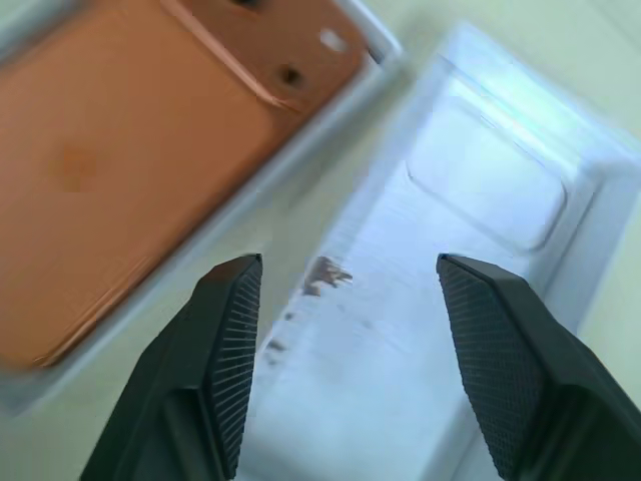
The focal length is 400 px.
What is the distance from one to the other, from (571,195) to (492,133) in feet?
0.168

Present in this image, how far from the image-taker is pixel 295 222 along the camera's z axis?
0.168 m

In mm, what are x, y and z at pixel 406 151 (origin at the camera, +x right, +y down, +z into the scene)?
(42, -41, 182)

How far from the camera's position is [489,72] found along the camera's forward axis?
195mm

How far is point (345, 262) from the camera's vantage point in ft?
0.564

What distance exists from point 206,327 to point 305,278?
0.103m

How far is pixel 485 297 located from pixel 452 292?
21 millimetres

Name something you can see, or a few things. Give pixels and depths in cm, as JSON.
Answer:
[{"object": "white insert", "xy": [481, 180], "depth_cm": 18.8}]

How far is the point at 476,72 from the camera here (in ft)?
0.635

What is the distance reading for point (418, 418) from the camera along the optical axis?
170mm

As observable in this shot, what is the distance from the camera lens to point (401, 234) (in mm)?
178

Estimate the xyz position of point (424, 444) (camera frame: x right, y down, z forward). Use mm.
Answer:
(47, 88, 169)

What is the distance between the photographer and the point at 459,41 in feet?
0.633

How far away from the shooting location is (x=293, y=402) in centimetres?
16.3

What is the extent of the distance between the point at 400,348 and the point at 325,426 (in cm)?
4.6
